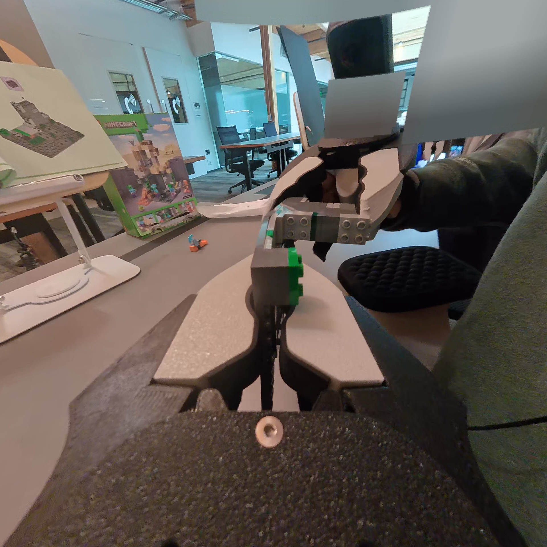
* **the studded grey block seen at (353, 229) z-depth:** 13.5 cm
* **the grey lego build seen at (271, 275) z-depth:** 7.8 cm
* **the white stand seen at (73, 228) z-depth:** 42.3 cm
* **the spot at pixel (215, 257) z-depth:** 46.6 cm
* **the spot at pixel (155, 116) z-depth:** 55.8 cm
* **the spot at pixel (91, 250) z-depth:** 56.1 cm
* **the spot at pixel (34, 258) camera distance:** 213.7 cm
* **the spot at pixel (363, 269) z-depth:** 34.3 cm
